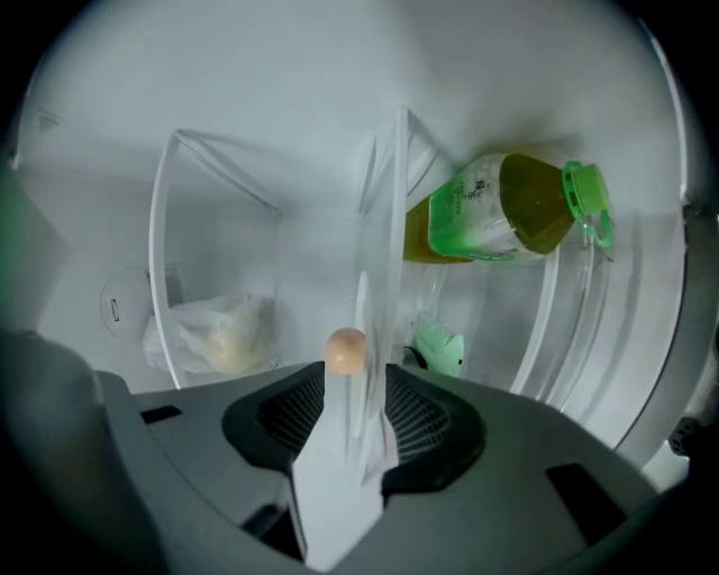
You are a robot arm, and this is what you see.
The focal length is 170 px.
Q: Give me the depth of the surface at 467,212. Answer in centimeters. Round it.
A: 12
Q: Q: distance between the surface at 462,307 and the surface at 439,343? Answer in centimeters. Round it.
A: 16
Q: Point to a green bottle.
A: 507,209
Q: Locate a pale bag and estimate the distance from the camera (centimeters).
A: 218,338, 22 centimeters
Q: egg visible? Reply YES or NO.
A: YES
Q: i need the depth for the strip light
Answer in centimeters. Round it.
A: not in the image
